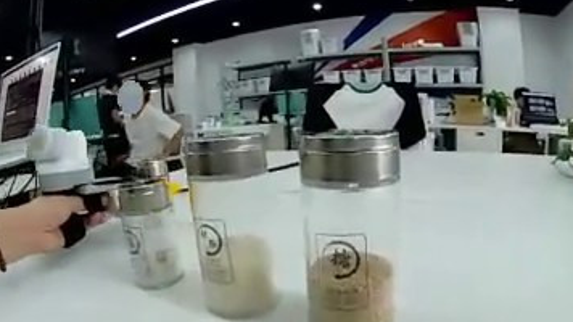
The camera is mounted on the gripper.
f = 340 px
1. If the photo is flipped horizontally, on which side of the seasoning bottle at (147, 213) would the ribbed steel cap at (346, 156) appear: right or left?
Left
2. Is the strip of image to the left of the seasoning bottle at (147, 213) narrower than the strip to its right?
Yes
